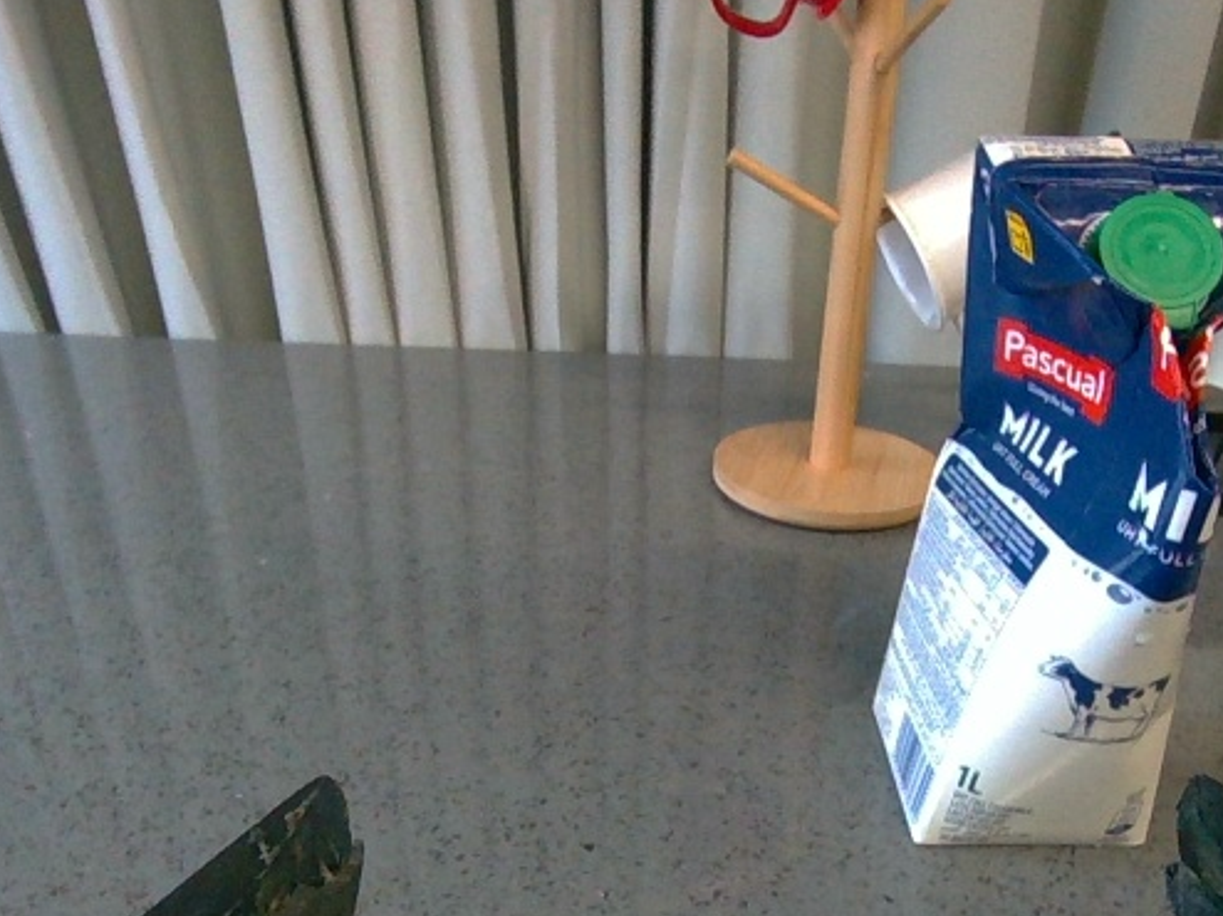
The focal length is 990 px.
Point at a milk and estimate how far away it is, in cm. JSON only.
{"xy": [1073, 508], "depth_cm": 24.8}
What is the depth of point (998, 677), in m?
0.268
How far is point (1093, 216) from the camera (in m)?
0.230
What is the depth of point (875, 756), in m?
0.337
